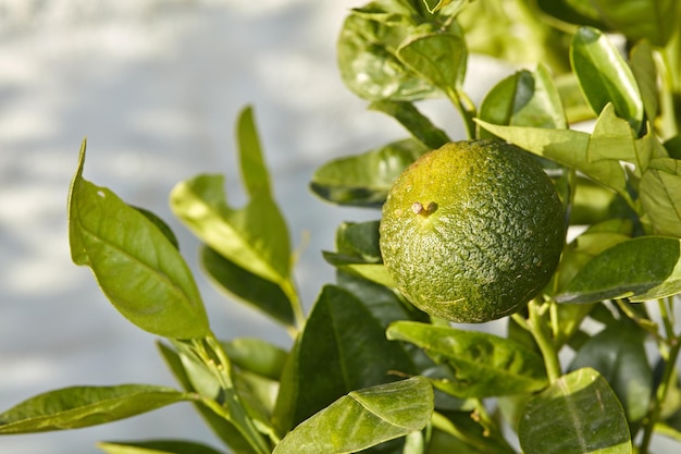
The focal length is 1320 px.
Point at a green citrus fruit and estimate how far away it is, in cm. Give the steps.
Pixel: (472, 230)
Edges: (400, 291), (544, 173)
Size in the image = sqrt((544 - 400)^2 + (291 - 173)^2) = 186 px
True size: about 5.6 cm
Depth = focal length * true size / size in the image = 1320 * 5.6 / 186 = 39.7 cm
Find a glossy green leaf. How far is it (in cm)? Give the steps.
Pixel: (132, 261)
Edges: (71, 183), (195, 335)
Size in the image = sqrt((195 - 71)^2 + (335 - 183)^2) = 196 px
True size: about 6.4 cm
Depth = focal length * true size / size in the image = 1320 * 6.4 / 196 = 43.1 cm
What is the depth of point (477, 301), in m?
0.401
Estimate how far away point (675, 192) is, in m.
0.406
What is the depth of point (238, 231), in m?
0.525
